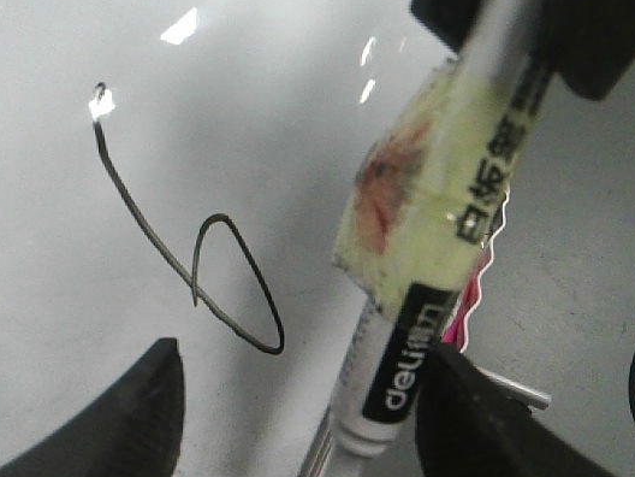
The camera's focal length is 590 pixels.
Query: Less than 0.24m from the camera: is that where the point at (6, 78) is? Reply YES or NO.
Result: YES
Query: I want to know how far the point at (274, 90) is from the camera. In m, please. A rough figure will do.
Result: It's roughly 0.23m from the lens.
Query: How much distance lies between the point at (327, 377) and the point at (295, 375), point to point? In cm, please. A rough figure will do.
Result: Best guess: 2cm.
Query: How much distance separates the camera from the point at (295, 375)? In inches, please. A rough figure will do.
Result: Estimated at 9in.
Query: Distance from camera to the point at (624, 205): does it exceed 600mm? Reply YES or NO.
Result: YES
